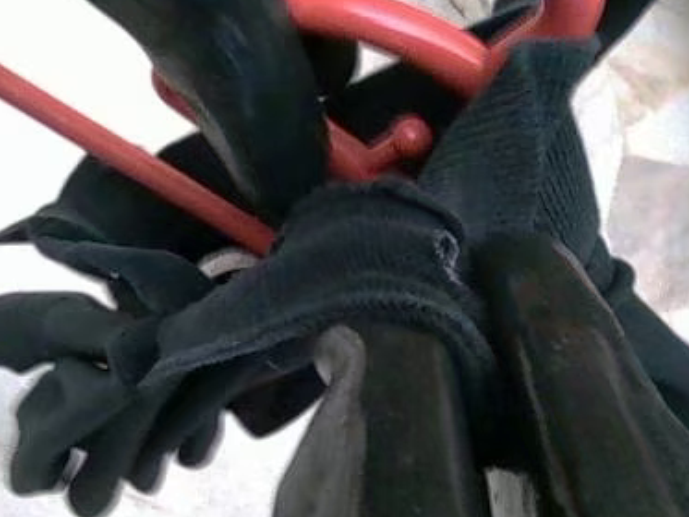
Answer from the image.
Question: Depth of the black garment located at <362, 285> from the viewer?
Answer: 8.0 centimetres

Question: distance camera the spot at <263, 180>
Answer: 12.4 centimetres

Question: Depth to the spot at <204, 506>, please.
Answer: 82.1 centimetres

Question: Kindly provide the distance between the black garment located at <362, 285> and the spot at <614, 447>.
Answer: 3.0 centimetres

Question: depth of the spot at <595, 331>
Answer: 7.0 centimetres

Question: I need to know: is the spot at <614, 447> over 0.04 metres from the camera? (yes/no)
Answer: yes

